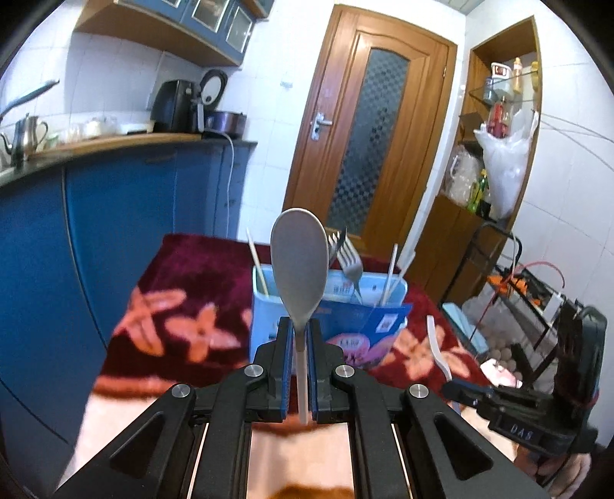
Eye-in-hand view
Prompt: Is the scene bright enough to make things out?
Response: Yes, the room is brightly lit and things are easy to make out.

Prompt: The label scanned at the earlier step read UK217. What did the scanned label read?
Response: UK217

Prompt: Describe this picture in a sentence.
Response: A gripper holds a spoon upright in a kitchen, in front of a blue container of utensils on a dark red floral cloth, with blue cabinets and a wooden door behind.

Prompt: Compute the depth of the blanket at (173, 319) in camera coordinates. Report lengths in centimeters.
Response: Approximately 28 centimeters.

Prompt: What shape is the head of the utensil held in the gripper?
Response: It is a rounded oval.

